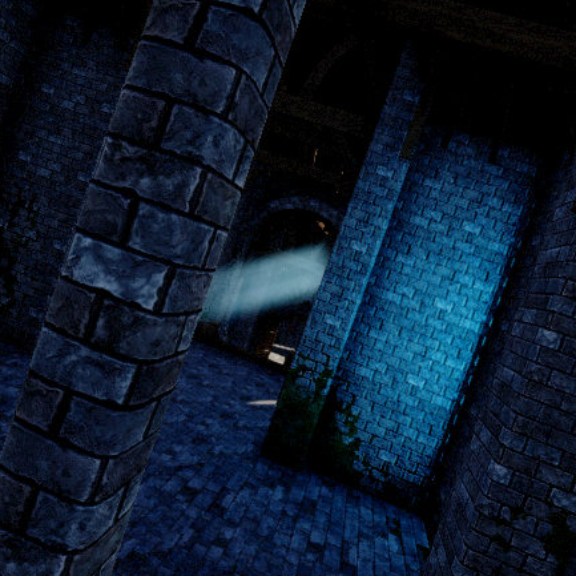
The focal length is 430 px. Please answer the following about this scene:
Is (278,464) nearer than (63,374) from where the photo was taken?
No

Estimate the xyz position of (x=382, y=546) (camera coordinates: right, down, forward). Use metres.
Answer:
(1.51, 4.06, 6.78)

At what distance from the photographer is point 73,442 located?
1.76 m

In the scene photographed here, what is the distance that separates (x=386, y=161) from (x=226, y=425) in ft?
20.6

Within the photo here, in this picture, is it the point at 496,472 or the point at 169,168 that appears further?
the point at 496,472

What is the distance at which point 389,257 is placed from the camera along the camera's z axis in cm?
813

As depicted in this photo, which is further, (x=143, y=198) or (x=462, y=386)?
(x=462, y=386)

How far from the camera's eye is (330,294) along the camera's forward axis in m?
8.06

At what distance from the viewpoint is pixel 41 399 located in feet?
5.85

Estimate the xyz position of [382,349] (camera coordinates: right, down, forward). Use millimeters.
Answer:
(1840, 1172, 8164)

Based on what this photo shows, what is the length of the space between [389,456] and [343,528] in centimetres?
174

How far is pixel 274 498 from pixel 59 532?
595 cm

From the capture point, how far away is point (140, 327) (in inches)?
67.5

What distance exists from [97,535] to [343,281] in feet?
21.4

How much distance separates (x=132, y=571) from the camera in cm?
481

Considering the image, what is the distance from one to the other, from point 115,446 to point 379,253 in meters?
6.98

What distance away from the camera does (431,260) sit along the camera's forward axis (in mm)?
7990

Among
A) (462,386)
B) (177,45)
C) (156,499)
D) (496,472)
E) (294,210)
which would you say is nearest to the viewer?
(177,45)

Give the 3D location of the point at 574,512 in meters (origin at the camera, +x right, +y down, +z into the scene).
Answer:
(3.02, 2.36, 4.39)

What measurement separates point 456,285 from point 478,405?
218cm

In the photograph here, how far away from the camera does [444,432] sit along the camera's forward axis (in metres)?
7.96

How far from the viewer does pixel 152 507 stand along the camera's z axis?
5.92 metres

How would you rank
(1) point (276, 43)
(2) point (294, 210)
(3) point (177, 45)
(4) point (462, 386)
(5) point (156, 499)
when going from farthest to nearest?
(2) point (294, 210)
(4) point (462, 386)
(5) point (156, 499)
(1) point (276, 43)
(3) point (177, 45)
